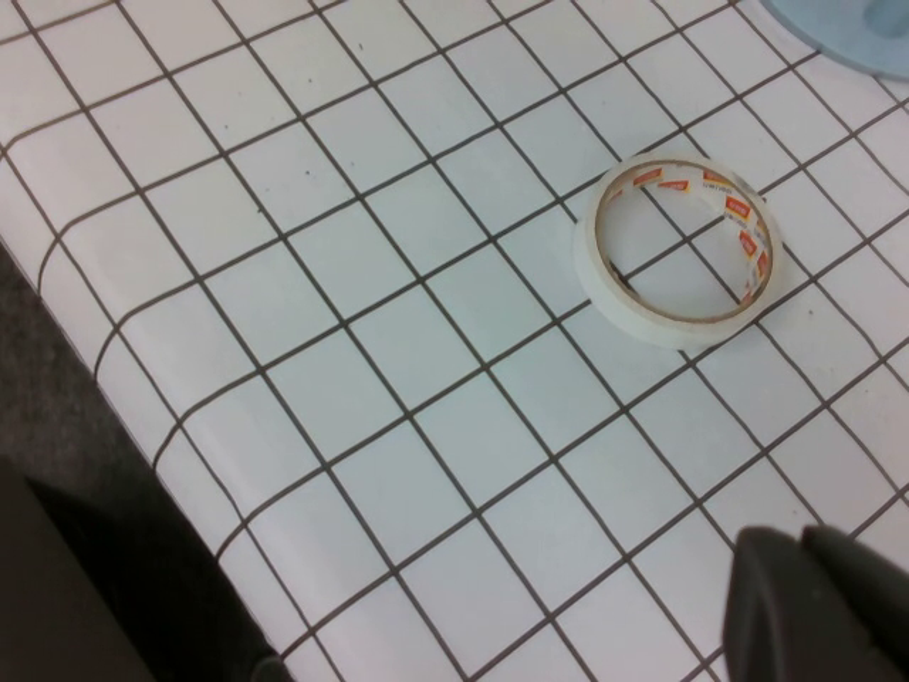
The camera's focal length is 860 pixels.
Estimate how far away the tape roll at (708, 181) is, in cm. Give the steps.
True size: about 8.9 cm
Edges: (603, 177), (749, 322)
Size in pixels = sqrt((749 - 603)^2 + (322 - 177)^2) = 206 px
Distance from the camera = focal length * true size / size in pixels = 860 * 8.9 / 206 = 37.2 cm
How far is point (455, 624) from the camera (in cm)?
32.1
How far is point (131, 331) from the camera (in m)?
0.346
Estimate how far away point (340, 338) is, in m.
0.354
